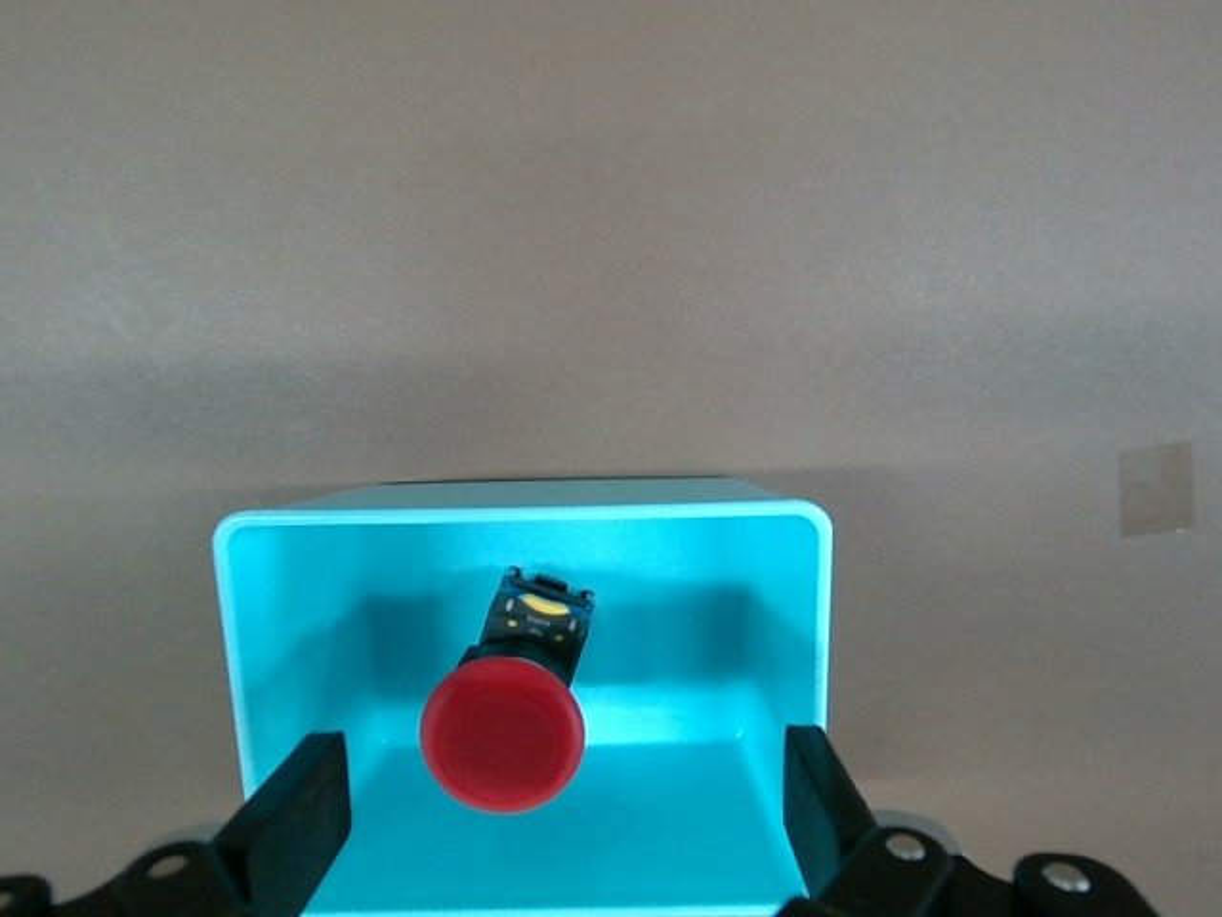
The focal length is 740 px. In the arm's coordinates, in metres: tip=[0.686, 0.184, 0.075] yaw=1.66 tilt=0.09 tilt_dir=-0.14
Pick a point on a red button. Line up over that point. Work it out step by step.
Red button: at (501, 734)
Spot straight below the gripper: (572, 733)
Offset right in the image ≈ -0.016 m
Offset up in the image ≈ 0.000 m
Image right, in the arm's axes = (cos(yaw), sin(yaw)) = (cos(1.66), sin(1.66)) = (-0.089, 0.996)
Image up, in the arm's axes = (-sin(yaw), cos(yaw)) = (-0.996, -0.089)
Move = offset right * image right + offset up * image up = -0.016 * (-0.089, 0.996) + 0.000 * (-0.996, -0.089) = (0.001, -0.016) m
Target = tip + move = (0.686, 0.184) + (0.001, -0.016) = (0.687, 0.168) m
Distance to move = sqrt(0.001^2 + (-0.016)^2) = 0.016 m
Lined up before the move (within 0.02 m)? 0.016 < 0.02, so yes
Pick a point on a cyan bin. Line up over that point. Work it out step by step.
Cyan bin: at (524, 512)
Spot straight below the gripper: (572, 733)
Offset right in the image ≈ -0.011 m
Offset up in the image ≈ 0.050 m
Image right, in the arm's axes = (cos(yaw), sin(yaw)) = (cos(1.66), sin(1.66)) = (-0.089, 0.996)
Image up, in the arm's axes = (-sin(yaw), cos(yaw)) = (-0.996, -0.089)
Move = offset right * image right + offset up * image up = -0.011 * (-0.089, 0.996) + 0.050 * (-0.996, -0.089) = (-0.049, -0.015) m
Target = tip + move = (0.686, 0.184) + (-0.049, -0.015) = (0.637, 0.169) m
Distance to move = sqrt((-0.049)^2 + (-0.015)^2) = 0.051 m
Lined up before the move (within 0.02 m)? 0.051 >= 0.02, so no
